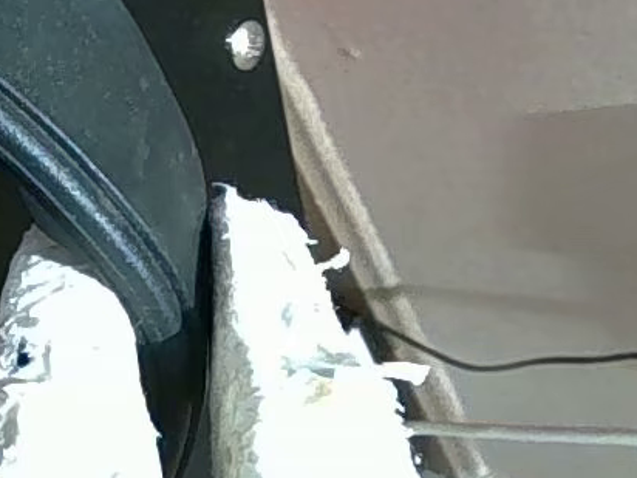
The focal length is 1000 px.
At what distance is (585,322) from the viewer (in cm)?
56.9

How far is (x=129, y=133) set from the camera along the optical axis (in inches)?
4.49

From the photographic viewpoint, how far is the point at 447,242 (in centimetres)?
57.2

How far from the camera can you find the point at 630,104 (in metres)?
0.450

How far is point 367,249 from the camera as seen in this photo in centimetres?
61.1

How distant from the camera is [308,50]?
513mm

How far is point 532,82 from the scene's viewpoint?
0.463 meters

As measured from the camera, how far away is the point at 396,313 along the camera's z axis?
25.50 inches
